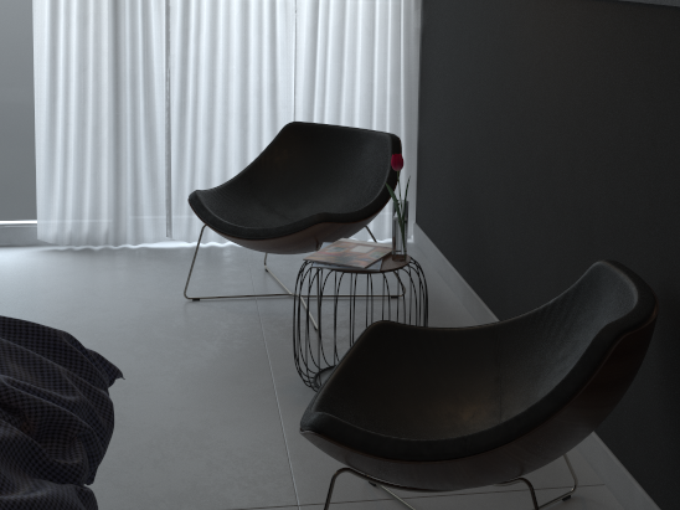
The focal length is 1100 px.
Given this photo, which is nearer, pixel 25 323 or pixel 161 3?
pixel 25 323

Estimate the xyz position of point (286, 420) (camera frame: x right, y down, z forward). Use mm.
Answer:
(-164, 505, 3507)

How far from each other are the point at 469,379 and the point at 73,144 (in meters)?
3.02

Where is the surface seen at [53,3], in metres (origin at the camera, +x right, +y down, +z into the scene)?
(-1.32, -1.16, 5.03)

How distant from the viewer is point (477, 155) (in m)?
4.38

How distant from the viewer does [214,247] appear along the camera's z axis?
5.47 metres

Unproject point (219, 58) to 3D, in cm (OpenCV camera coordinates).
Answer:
(-59, -95, 527)

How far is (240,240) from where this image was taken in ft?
14.1

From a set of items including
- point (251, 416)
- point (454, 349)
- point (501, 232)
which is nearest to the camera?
point (454, 349)

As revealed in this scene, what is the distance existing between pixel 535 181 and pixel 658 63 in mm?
1034

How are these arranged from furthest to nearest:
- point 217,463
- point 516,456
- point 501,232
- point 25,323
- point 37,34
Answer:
point 37,34 > point 501,232 > point 217,463 > point 25,323 > point 516,456

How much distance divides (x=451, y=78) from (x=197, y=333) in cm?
156

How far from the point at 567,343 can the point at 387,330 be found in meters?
0.48

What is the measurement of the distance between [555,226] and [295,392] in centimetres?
102

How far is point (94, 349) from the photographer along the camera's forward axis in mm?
4088

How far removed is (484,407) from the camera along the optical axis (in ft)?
9.22

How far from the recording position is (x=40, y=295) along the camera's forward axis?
468cm

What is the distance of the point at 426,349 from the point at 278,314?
1597 mm

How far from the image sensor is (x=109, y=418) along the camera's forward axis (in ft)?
7.94

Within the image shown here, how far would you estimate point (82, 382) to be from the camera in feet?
7.87

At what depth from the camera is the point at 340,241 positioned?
384cm

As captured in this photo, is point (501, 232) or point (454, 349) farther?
point (501, 232)

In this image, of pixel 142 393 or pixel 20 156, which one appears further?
pixel 20 156
